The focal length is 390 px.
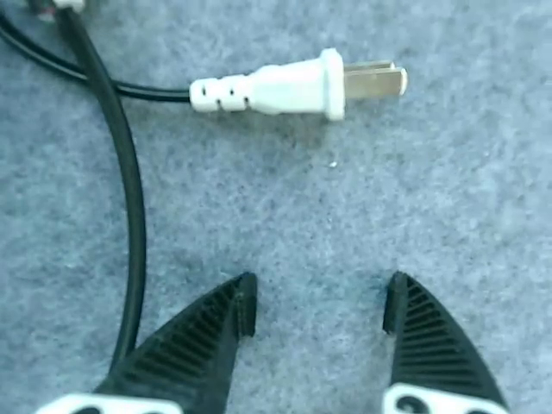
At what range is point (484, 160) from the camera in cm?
13.4

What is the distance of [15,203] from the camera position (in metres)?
0.13

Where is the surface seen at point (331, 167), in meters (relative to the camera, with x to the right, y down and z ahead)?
(0.016, -0.013, 0.132)

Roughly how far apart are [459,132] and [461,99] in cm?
1.1

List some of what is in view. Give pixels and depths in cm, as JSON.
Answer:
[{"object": "lone plug", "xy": [285, 86], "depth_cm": 11.2}]

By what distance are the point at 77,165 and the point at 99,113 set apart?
0.061 feet

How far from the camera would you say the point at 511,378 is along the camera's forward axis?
14.5 cm

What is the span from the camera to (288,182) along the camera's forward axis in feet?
0.43

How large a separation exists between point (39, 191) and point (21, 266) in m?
0.03

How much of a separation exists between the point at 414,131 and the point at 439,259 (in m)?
0.05

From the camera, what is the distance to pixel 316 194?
0.436 ft

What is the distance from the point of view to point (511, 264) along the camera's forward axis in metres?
0.14

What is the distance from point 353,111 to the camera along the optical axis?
13.0 cm

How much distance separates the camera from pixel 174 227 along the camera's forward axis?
5.19 inches

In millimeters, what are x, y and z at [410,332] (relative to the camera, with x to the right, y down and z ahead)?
(32, 31, 97)
